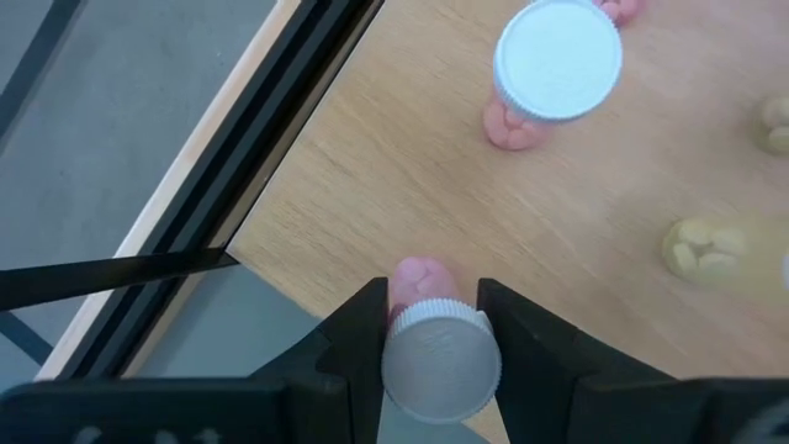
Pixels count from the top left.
What distance is the white cap at pixel (x=441, y=355) from the robot's fingertips?
=> 29 millimeters.
